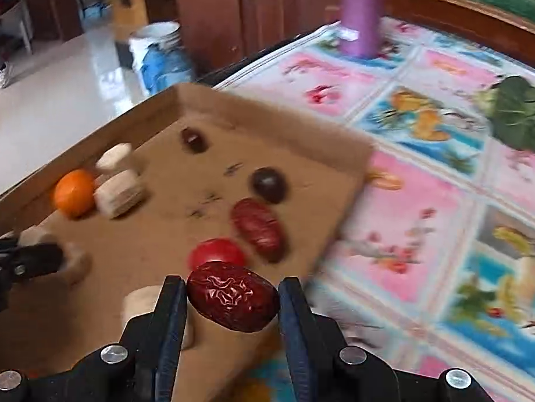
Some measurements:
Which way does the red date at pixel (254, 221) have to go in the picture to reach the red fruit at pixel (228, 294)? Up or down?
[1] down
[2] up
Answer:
1
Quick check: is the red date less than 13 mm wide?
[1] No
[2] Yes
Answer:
1
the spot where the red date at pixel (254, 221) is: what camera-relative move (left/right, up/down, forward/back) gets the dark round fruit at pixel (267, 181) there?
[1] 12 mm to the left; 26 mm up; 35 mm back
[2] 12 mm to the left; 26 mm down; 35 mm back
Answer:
2
